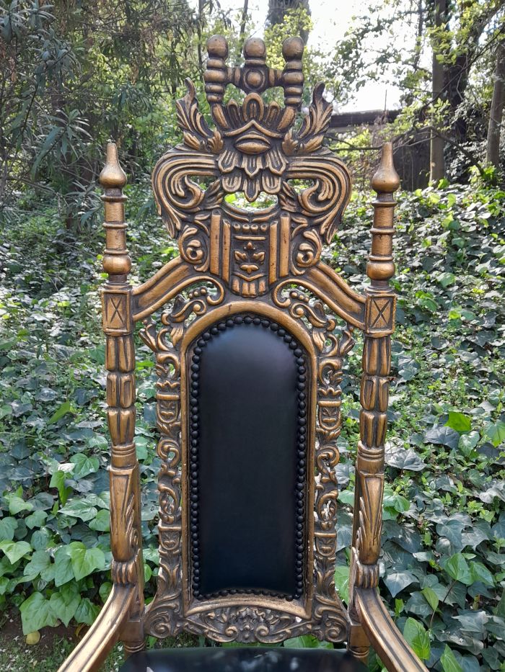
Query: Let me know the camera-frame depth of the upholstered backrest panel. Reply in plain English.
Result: Maybe 1.47 meters.
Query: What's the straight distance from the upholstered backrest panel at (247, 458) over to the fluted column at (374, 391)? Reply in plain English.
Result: Best guess: 0.26 meters.
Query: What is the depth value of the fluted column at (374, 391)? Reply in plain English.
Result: 1.46 meters, roughly.
